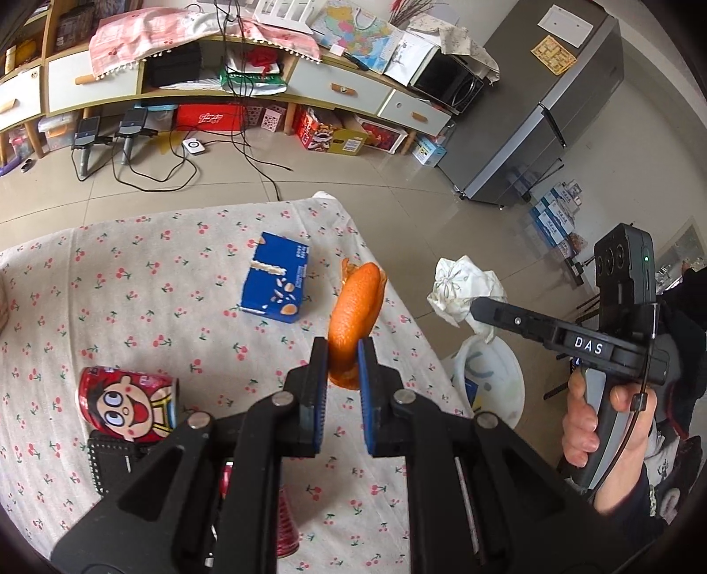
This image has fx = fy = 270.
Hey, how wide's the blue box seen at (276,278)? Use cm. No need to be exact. Approximately 6 centimeters.
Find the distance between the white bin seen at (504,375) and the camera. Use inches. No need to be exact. That's 18 inches.
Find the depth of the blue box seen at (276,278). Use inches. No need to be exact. Somewhere near 11 inches.
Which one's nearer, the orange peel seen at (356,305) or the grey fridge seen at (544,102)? That's the orange peel.
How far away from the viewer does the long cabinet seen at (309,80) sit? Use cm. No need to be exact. That's 84 centimeters.
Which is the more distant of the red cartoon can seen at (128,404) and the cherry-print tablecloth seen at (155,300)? That's the cherry-print tablecloth.
